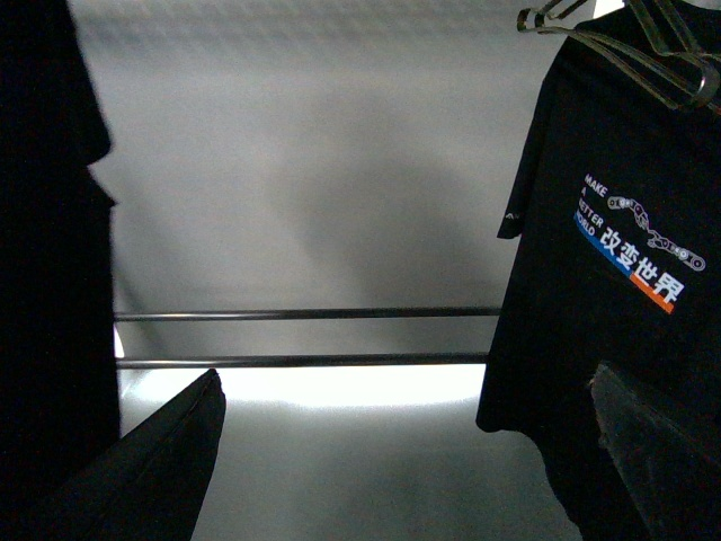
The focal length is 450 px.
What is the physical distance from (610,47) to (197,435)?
54.5 cm

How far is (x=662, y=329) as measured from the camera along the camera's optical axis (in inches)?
20.41

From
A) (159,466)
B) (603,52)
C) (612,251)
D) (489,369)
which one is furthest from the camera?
(489,369)

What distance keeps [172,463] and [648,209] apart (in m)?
0.590

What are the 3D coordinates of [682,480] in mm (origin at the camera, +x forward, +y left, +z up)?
(75, -54, -35)

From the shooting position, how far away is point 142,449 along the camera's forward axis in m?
0.074

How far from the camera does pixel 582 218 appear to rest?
631 millimetres

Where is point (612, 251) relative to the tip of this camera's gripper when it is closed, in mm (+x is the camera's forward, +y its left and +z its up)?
(487, -324, 54)

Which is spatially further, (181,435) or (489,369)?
(489,369)

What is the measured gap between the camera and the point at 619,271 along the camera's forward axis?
22.81 inches

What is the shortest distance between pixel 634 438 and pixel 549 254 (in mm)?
672

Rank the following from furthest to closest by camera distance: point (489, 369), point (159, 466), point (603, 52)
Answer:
1. point (489, 369)
2. point (603, 52)
3. point (159, 466)

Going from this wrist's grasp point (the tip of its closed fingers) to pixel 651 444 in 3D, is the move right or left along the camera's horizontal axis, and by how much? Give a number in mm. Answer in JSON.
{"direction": "right", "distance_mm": 45}

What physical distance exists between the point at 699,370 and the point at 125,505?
0.560 meters

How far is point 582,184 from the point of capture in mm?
625

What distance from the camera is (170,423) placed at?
8.0 centimetres

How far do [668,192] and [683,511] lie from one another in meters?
0.522

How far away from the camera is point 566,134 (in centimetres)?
62.8

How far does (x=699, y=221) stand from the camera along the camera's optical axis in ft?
1.507

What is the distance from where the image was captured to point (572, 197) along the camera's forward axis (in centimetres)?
65.0

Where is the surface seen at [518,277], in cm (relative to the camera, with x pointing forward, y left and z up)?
(76.7, -27.0, -0.3)

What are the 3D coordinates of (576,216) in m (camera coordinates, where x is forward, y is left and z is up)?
(0.647, -0.312, 0.086)

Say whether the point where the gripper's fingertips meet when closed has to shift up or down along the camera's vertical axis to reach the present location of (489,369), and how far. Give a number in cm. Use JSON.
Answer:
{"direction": "down", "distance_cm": 16.2}

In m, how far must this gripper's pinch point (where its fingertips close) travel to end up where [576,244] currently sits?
0.639

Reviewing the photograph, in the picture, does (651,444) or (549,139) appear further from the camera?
(549,139)

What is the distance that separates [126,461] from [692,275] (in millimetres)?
563
